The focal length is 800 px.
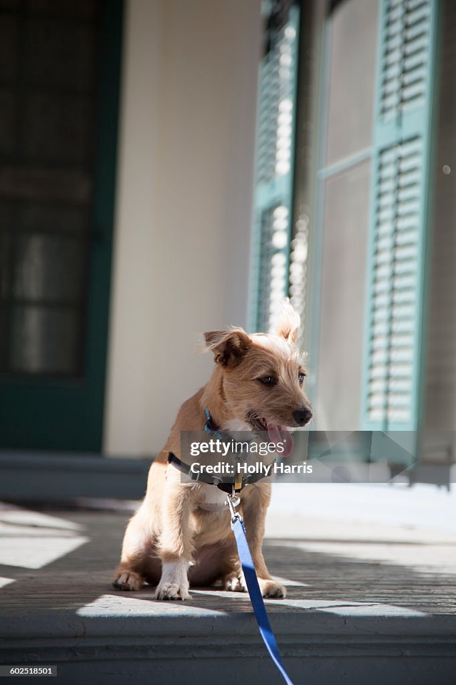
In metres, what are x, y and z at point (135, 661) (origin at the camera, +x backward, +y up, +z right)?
(-1.88, -0.75, -0.22)

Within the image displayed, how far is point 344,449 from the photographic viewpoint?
180 inches

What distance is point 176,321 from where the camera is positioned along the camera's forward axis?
579 cm

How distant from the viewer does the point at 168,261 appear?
5.80 metres

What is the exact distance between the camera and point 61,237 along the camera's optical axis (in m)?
5.72

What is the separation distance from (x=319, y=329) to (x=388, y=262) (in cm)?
86

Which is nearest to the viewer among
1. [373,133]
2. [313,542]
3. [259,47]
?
[313,542]

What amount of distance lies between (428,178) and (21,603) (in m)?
2.95

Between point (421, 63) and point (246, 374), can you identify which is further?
point (421, 63)

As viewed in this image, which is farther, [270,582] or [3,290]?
[3,290]

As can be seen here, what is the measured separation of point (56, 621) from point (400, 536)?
2.53 m

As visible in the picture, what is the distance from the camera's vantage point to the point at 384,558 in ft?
10.5

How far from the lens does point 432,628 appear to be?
2.03 metres

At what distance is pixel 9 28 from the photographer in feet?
18.5

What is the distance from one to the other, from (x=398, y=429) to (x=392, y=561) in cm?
114

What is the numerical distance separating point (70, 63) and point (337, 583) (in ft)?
14.6

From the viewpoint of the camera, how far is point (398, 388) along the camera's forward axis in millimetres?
4195

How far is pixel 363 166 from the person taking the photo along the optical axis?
4715mm

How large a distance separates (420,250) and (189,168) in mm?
2330

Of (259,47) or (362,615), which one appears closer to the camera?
(362,615)

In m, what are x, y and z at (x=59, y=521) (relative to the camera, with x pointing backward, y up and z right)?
(-4.34, -0.97, -0.91)

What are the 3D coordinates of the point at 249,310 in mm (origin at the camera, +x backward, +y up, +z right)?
(-5629, 223, 153)

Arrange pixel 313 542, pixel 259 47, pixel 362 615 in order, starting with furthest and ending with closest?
pixel 259 47, pixel 313 542, pixel 362 615
